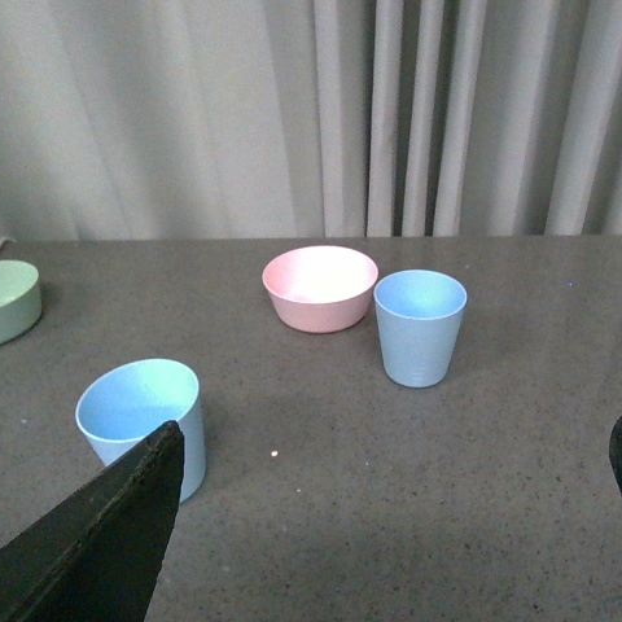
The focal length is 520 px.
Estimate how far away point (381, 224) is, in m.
0.696
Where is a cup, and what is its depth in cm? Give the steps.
Location: (420, 303)
Endpoints: (421, 270), (421, 386)
Size in pixels = 386 - 270 = 116 px
Physical size: about 10.2 cm
Depth = focal length * physical size / size in pixels = 520 * 10.2 / 116 = 45.7 cm
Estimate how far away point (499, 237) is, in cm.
70.0
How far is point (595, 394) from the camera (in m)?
0.437
